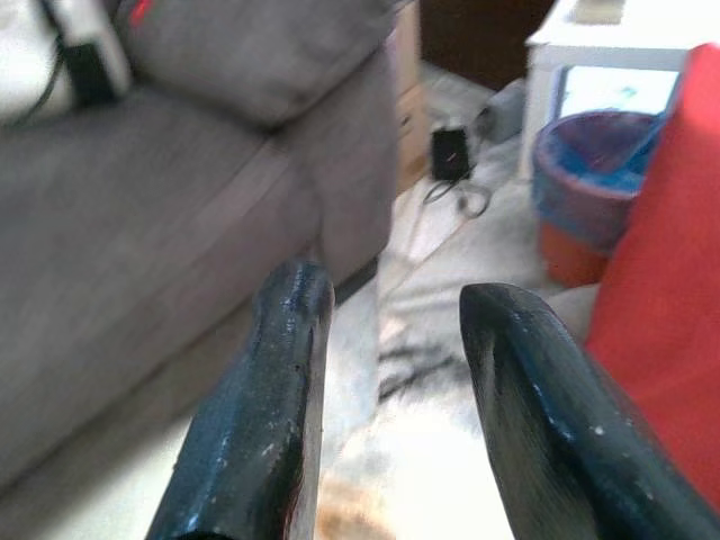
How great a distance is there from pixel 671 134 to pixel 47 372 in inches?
25.83

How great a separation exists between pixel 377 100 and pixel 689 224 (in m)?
0.453

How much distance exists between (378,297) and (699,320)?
572mm

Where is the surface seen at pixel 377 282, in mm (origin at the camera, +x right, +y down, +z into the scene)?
(30, 28, 939)

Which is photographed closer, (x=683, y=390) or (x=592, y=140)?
(x=683, y=390)

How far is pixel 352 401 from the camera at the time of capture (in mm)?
767

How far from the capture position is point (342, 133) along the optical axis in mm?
672

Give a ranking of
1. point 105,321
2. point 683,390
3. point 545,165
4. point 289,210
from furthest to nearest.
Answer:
point 545,165 → point 289,210 → point 105,321 → point 683,390

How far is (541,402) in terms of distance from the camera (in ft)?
0.201

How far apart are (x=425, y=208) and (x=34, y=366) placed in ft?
2.691

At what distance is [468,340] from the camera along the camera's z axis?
98 mm

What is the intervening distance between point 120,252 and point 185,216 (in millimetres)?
81

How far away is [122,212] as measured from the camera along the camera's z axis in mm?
521

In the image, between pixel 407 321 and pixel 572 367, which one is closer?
pixel 572 367

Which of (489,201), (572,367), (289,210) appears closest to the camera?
(572,367)

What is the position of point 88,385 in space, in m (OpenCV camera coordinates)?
(-0.319, 0.135, 0.528)

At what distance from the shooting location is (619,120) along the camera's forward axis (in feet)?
2.684

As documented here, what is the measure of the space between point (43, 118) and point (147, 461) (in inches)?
21.79

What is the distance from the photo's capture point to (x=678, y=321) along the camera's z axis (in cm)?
42.6

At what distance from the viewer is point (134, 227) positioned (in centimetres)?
51.8

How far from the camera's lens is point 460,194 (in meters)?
1.103

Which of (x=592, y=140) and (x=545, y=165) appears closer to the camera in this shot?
(x=545, y=165)

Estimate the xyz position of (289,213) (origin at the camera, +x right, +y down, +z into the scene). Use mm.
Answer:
(-101, -78, 633)
